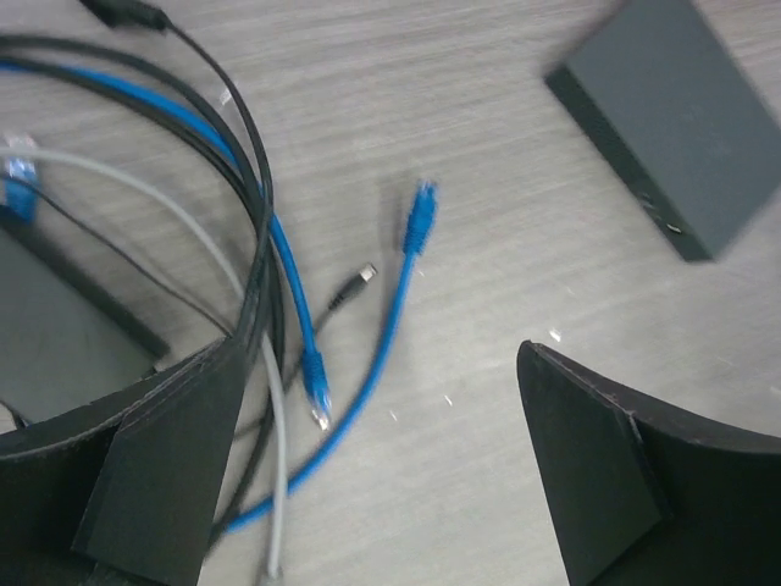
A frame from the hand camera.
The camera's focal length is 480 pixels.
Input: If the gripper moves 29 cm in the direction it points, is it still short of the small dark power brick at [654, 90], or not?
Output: no
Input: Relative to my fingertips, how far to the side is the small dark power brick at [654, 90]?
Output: right: 17 cm
